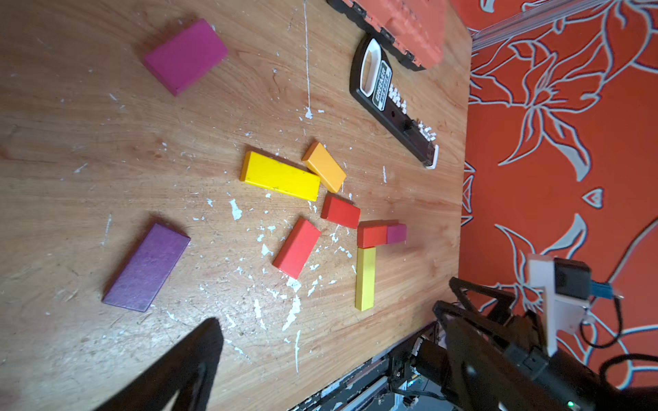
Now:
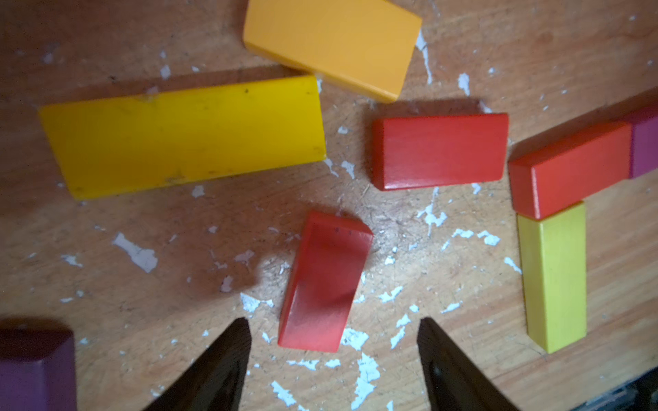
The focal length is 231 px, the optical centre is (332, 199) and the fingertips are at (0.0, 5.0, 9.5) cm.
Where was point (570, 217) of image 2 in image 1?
[371, 250]
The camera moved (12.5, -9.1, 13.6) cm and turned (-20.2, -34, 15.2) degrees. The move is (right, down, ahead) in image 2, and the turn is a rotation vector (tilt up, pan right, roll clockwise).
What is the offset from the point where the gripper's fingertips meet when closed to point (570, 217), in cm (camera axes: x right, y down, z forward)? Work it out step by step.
In image 1: (371, 250)
Lens distortion: small, but non-square pixels can throw off triangulation
Estimated depth ≈ 12.2 cm
Right of the camera = (x − centre x) × depth / focal length = (570 − 332) × 12.2 / 231 = 12.6 cm
Down from the camera = (y − centre y) × depth / focal length = (217 − 199) × 12.2 / 231 = 1.0 cm
Offset = (right, down, depth) − fingertips = (12.6, 1.0, 12.2) − (0.0, 5.0, 9.5) = (12.6, -4.0, 2.7) cm
Is that point where the fingertips would close? no
